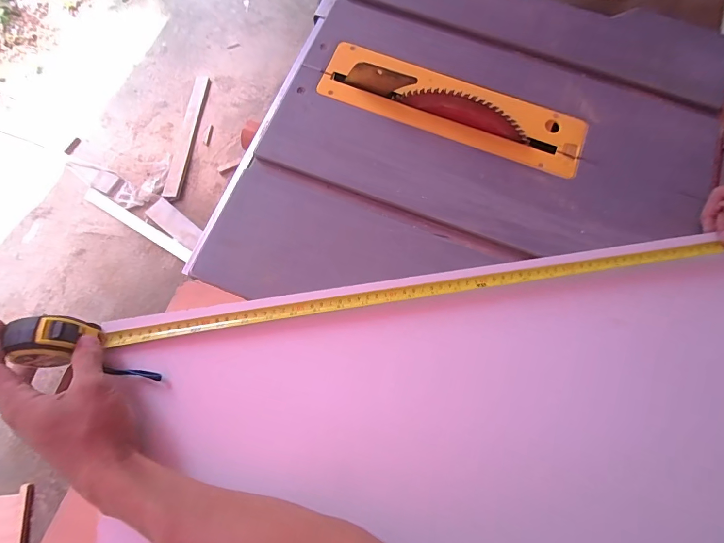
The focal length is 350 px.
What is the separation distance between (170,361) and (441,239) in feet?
1.08

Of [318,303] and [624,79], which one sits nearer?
[318,303]

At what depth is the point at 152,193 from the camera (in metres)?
1.39

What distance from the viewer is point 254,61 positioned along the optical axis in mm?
1673

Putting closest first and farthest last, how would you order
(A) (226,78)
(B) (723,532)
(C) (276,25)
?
(B) (723,532) → (A) (226,78) → (C) (276,25)

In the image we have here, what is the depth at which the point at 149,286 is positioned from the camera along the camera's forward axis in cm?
130.8

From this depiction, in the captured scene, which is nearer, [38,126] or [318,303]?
[318,303]

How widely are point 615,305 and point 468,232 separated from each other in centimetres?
17.6

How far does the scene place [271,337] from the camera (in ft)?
1.21

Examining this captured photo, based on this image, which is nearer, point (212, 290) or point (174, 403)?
point (174, 403)

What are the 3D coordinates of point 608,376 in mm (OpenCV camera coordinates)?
(271, 116, 371)

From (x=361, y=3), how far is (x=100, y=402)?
601 millimetres

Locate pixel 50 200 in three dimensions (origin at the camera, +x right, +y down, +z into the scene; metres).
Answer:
(-1.278, -0.289, 1.458)

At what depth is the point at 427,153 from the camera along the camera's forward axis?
0.46 m

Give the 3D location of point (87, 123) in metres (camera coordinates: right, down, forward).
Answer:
(-1.225, -0.655, 1.597)

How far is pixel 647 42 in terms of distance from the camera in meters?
0.50

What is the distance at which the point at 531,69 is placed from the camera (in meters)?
0.50

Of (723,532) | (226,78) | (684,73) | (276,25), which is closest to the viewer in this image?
(723,532)

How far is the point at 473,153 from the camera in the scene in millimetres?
452

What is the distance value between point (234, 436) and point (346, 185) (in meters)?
0.31

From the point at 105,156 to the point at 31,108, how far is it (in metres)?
0.70

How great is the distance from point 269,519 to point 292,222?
304mm

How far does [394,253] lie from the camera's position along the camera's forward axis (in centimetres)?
42.1
